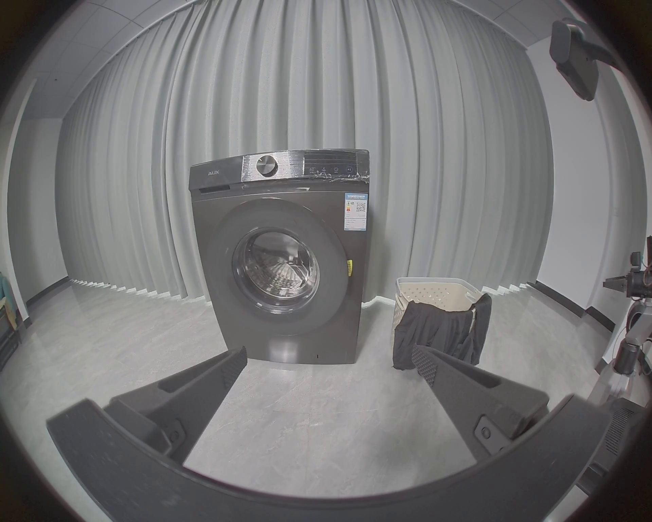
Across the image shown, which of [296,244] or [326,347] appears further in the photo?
[326,347]

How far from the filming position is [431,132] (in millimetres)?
861

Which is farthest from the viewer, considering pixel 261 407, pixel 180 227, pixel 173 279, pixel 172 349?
pixel 173 279

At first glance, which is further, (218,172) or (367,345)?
(367,345)

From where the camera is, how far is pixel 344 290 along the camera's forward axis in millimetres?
540

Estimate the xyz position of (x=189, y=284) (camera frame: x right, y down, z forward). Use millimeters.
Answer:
(-1050, 185, 1154)

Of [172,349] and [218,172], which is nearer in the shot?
[218,172]

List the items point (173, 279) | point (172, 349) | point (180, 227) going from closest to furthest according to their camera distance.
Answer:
point (172, 349) < point (180, 227) < point (173, 279)

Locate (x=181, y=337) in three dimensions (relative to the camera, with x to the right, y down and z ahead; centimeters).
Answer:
(-84.8, 45.1, 81.1)

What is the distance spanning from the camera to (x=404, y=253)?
1.099 metres

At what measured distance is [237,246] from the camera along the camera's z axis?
54.1 centimetres

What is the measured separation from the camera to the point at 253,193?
0.490 m

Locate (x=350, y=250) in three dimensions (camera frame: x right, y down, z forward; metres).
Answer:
(0.078, -0.030, 0.546)

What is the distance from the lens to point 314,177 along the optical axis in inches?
18.39

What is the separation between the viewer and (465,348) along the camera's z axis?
54.8cm

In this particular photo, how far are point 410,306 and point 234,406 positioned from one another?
0.762 m

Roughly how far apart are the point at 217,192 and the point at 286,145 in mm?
657

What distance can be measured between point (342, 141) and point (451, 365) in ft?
3.548

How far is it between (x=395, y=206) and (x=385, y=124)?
1.692 feet

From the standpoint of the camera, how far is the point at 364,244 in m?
0.538

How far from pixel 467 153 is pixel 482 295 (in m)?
1.020

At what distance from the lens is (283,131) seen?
88.7 centimetres

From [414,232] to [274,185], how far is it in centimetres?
96.1
